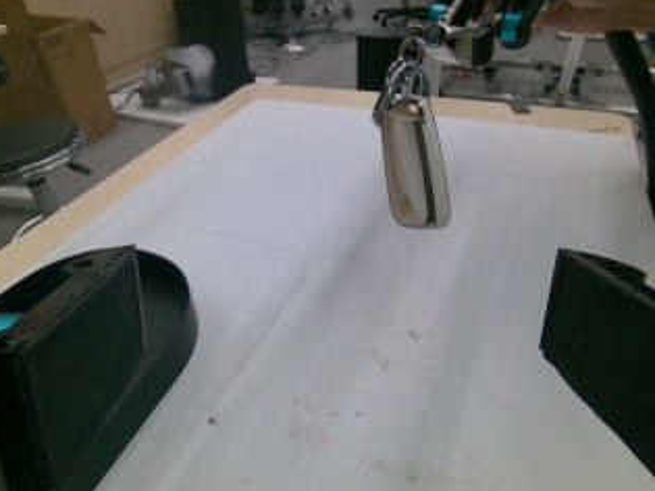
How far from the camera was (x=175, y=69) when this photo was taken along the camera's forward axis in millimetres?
2243

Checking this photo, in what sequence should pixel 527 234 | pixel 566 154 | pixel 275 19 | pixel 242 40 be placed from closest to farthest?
1. pixel 527 234
2. pixel 566 154
3. pixel 242 40
4. pixel 275 19

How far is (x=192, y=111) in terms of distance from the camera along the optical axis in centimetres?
227.4

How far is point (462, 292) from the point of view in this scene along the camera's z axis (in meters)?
0.351

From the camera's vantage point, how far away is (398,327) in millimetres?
325

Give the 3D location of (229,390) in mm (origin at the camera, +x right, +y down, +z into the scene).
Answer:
(-63, 93, 287)

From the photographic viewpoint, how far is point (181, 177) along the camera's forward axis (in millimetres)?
505

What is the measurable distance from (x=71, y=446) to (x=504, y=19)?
301 millimetres

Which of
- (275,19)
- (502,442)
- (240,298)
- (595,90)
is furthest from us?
(275,19)

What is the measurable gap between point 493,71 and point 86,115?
2224mm

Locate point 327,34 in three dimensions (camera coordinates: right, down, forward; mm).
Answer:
(-3, -1662, 3528)

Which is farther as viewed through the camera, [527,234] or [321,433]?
[527,234]

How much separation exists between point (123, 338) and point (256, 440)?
0.665 ft

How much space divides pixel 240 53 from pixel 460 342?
1361mm

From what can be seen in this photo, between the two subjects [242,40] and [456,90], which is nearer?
[242,40]

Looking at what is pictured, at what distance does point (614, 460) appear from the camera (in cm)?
25.0

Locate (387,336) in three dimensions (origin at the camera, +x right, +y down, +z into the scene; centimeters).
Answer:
(4.2, 6.3, 32.0)

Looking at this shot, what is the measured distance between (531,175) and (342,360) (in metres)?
0.311

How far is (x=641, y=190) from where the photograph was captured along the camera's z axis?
457 mm

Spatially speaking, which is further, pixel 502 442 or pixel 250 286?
pixel 250 286

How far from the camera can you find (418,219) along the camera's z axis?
240mm

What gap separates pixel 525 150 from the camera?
1.737 feet

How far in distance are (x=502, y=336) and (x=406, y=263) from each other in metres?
0.095
